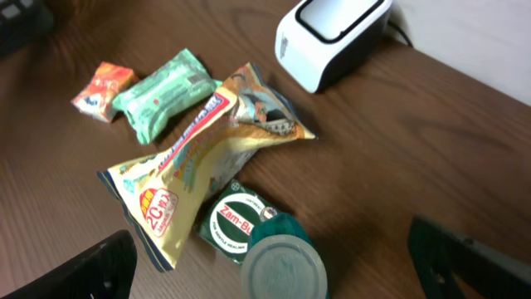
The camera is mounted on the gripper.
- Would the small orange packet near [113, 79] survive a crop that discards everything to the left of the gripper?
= no
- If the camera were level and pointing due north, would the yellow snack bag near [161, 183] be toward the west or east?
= west
